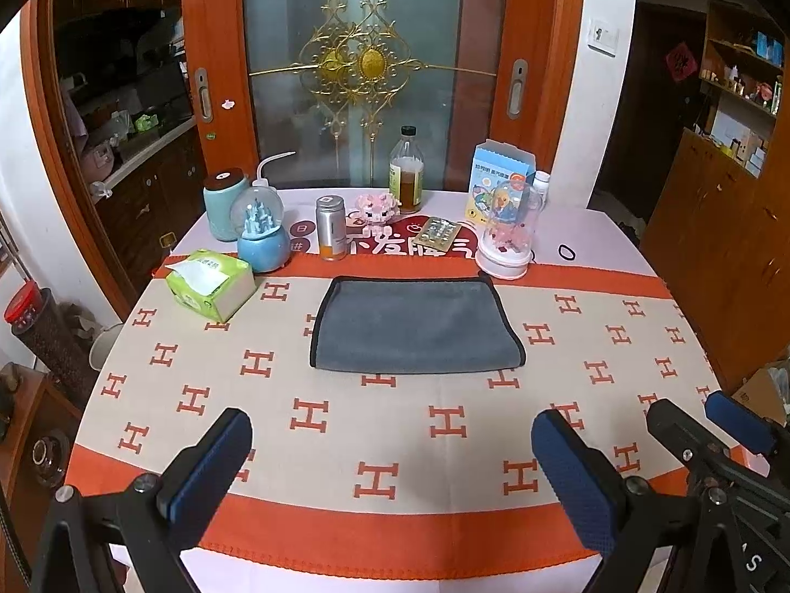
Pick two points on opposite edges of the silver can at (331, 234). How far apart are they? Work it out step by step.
True span ≈ 11.6 cm
Opposite edges: (328, 195), (333, 259)
Span in pixels = √((333 − 328)² + (259 − 195)²) = 64 px
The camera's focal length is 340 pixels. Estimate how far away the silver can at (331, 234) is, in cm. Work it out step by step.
Distance from the camera = focal length × true span ÷ span in pixels = 340 × 11.6 ÷ 64 = 61.6 cm
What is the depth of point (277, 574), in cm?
26.5
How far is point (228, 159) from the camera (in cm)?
77.6
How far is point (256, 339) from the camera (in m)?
0.482
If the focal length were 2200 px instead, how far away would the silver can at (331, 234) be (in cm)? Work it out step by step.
Distance from the camera = focal length × true span ÷ span in pixels = 2200 × 11.6 ÷ 64 = 398.8 cm
